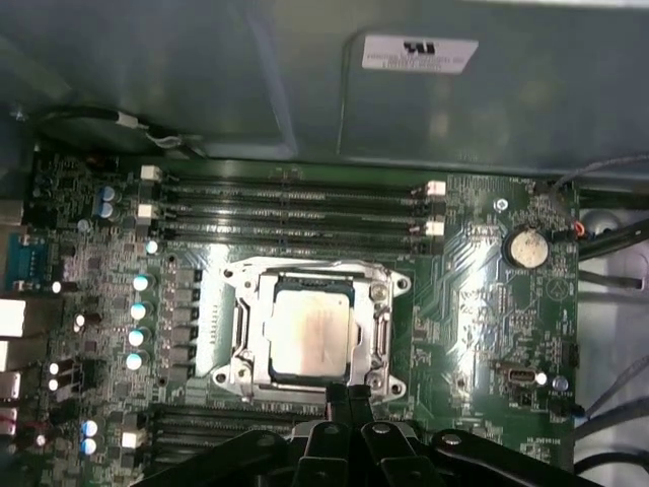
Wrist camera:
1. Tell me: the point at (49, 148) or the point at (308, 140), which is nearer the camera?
point at (308, 140)
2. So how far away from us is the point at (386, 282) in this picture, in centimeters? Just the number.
21.3
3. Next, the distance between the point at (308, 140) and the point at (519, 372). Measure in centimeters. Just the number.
15.7
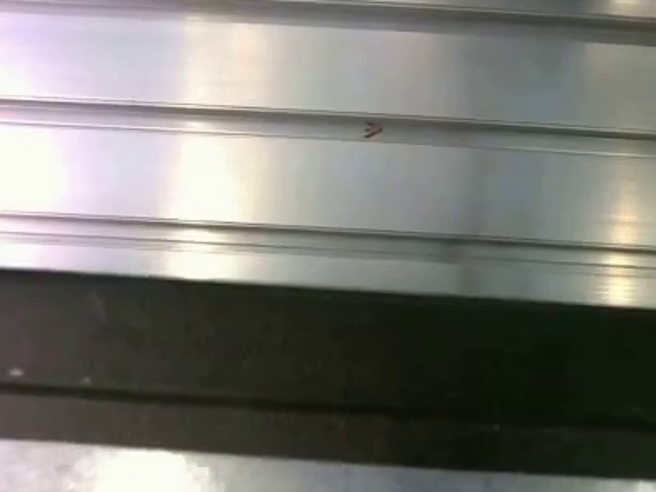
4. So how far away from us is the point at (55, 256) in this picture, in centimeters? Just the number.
23.1
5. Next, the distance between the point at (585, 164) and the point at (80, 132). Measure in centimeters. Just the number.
17.5
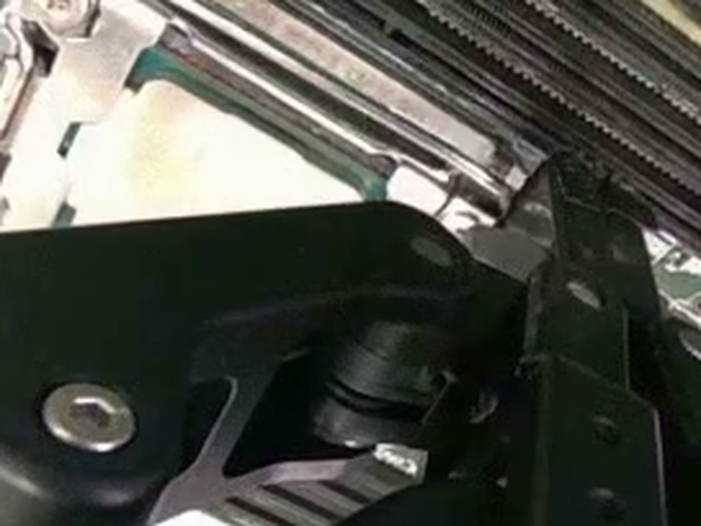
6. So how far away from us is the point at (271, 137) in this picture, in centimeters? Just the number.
16.0
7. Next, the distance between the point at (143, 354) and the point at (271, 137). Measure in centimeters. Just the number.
8.3
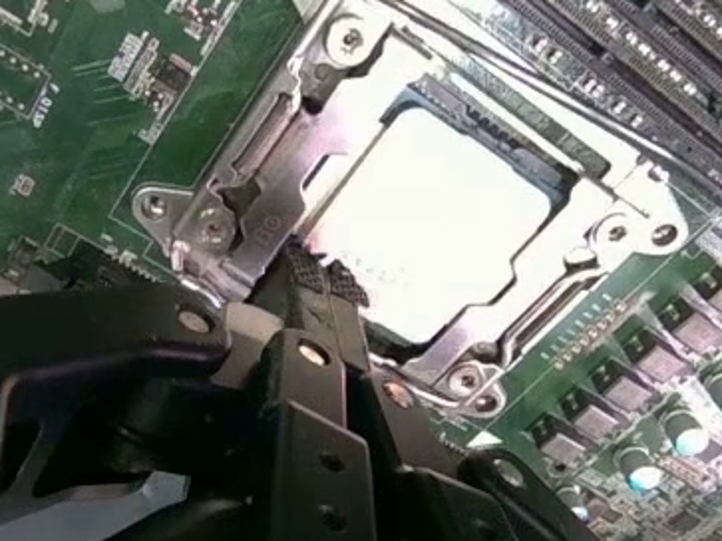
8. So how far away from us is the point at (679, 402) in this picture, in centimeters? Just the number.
20.4
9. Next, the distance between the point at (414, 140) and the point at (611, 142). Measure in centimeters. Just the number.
4.1
